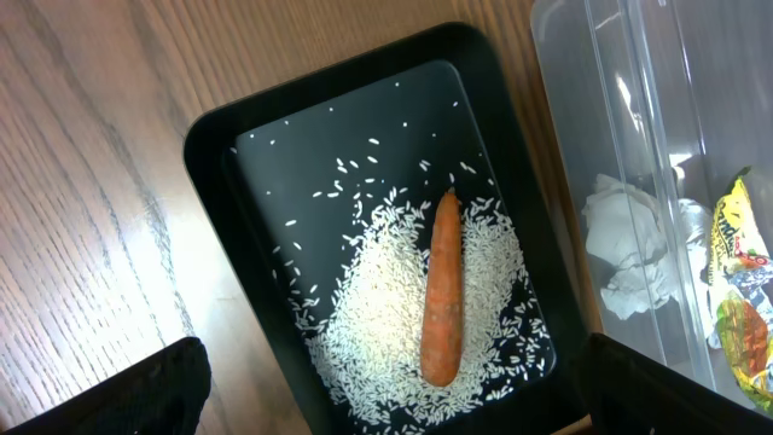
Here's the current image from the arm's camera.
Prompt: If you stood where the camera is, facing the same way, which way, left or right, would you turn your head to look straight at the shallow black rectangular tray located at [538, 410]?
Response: right

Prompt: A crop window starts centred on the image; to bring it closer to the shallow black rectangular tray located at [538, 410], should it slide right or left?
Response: right

